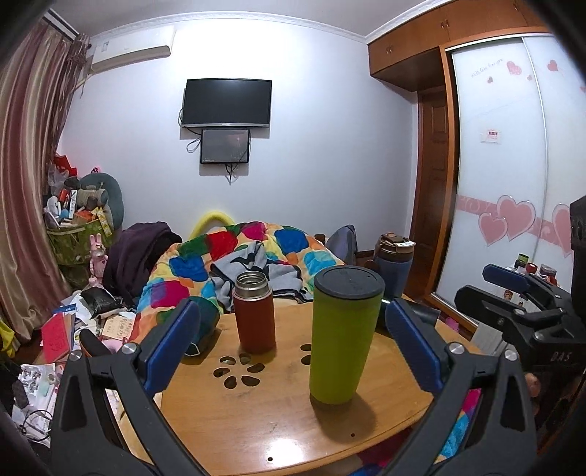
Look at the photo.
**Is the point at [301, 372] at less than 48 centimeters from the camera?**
yes

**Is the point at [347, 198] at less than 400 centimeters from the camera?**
yes

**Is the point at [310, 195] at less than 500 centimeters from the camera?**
yes

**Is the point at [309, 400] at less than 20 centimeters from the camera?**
no

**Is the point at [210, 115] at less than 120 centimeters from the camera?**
no

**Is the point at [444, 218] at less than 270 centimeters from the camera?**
yes

